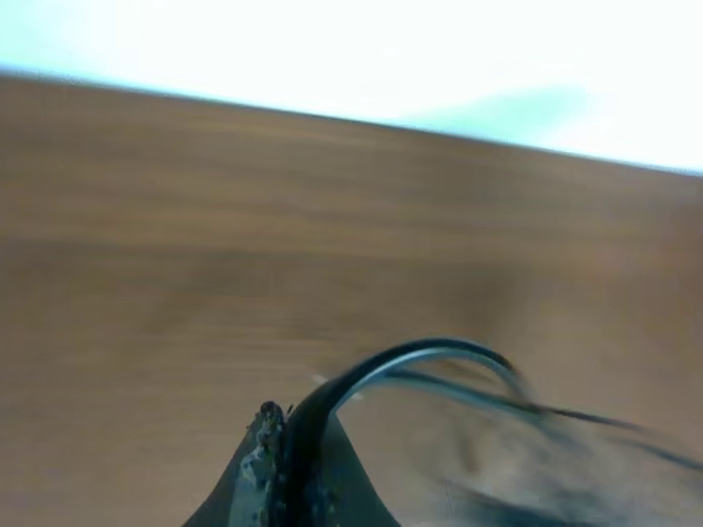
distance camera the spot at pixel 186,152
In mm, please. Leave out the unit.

423

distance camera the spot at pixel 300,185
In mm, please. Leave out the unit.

458

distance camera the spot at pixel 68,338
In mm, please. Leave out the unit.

344

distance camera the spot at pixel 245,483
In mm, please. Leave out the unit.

63

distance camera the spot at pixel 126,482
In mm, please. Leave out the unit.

333

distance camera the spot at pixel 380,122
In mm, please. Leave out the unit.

514

